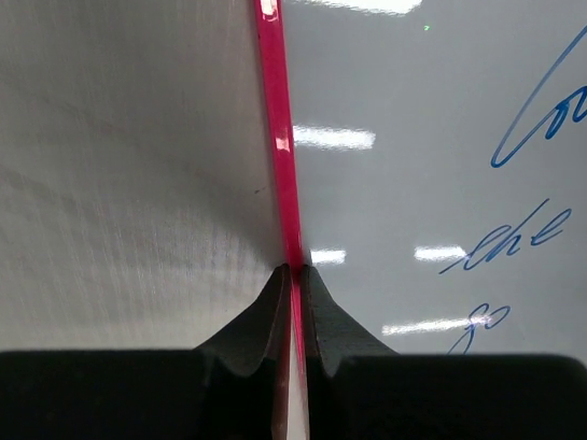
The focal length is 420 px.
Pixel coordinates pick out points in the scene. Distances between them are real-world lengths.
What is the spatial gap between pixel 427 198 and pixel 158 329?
11.0 cm

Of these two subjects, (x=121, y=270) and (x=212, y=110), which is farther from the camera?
(x=121, y=270)

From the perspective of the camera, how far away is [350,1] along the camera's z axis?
0.105 metres

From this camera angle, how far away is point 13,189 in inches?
4.61

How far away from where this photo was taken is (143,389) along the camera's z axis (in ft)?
0.102

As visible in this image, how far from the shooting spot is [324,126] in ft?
0.404

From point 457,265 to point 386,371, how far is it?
150mm

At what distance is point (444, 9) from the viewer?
4.36 inches

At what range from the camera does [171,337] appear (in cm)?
16.4

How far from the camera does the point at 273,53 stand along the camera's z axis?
108mm

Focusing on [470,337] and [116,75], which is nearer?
[116,75]

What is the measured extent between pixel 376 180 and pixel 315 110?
1.26 inches

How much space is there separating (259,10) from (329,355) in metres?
0.080

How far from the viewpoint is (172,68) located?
107mm

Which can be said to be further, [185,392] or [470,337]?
[470,337]

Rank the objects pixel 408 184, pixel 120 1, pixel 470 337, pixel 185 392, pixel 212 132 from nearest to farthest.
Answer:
pixel 185 392 < pixel 120 1 < pixel 212 132 < pixel 408 184 < pixel 470 337

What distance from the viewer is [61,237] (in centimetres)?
12.9

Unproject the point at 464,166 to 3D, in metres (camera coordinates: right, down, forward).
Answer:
(0.057, -0.018, 0.140)

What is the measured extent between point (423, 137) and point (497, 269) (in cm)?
7.9

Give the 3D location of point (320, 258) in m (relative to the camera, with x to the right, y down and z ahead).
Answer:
(0.010, 0.014, 0.153)

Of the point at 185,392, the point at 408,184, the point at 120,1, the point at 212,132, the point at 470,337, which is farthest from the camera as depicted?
the point at 470,337

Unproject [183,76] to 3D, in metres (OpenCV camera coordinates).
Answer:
(-0.028, -0.036, 0.108)
